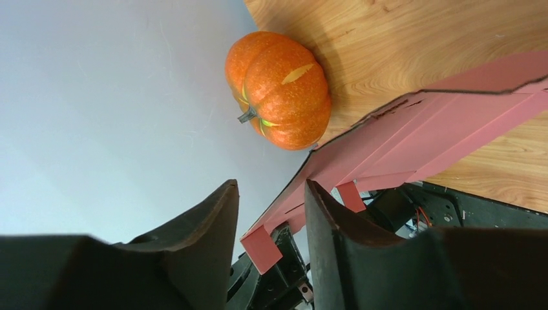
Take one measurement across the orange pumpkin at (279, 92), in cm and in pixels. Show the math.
Physical size ≈ 20.5 cm
Edge pixels: (262, 32), (297, 149)
Size in the image = sqrt((297 - 262)^2 + (149 - 32)^2) = 122 px
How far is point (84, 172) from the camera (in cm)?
57.5
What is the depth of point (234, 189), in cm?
12.7
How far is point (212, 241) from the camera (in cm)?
8.1
